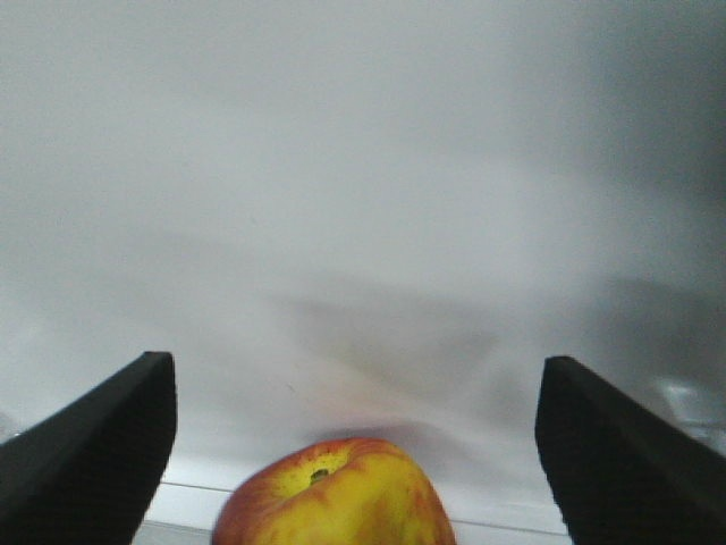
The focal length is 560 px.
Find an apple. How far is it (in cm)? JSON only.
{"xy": [354, 491], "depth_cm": 16.5}
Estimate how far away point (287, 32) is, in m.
0.113
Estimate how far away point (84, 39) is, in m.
0.125
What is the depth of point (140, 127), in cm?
14.1
